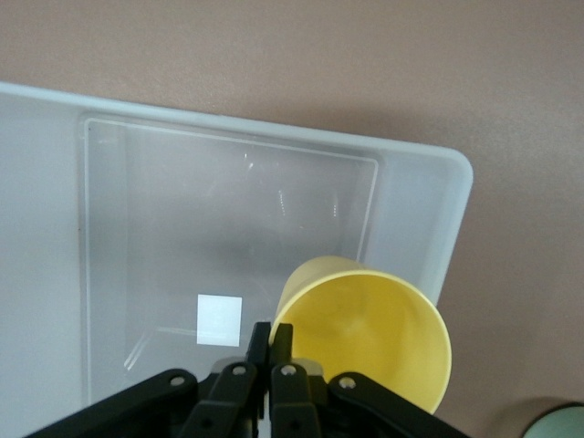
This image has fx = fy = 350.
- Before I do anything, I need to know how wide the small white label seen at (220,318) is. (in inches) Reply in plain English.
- Width-wise, the small white label seen at (220,318) comes in at 1.4 inches.
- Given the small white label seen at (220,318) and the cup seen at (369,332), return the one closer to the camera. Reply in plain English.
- From the camera's viewpoint, the closer of the small white label seen at (220,318) and the cup seen at (369,332) is the cup.
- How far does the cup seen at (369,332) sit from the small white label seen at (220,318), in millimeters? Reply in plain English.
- A string stretched from the small white label seen at (220,318) to the cup seen at (369,332) would measure 130 millimeters.
